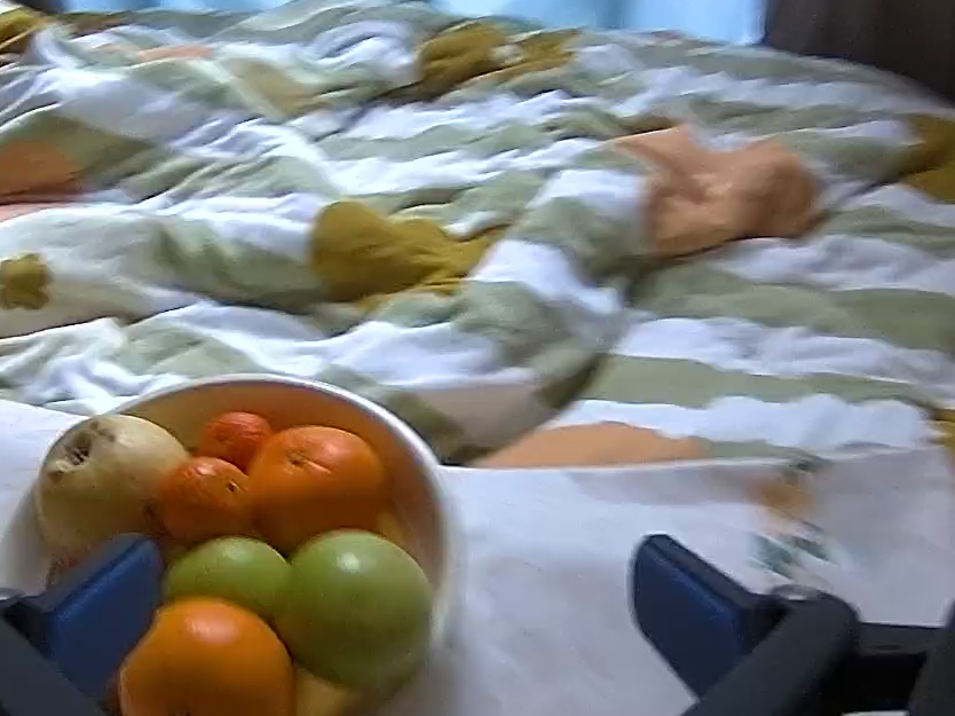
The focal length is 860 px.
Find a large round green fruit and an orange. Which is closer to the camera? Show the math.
Large round green fruit: at (354, 620), depth: about 26.3 cm
Orange: at (207, 687), depth: about 23.7 cm
Compare the depths: 23.7 < 26.3
Closer: orange
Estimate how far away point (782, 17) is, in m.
1.188
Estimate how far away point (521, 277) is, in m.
0.679
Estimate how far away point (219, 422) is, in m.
0.370
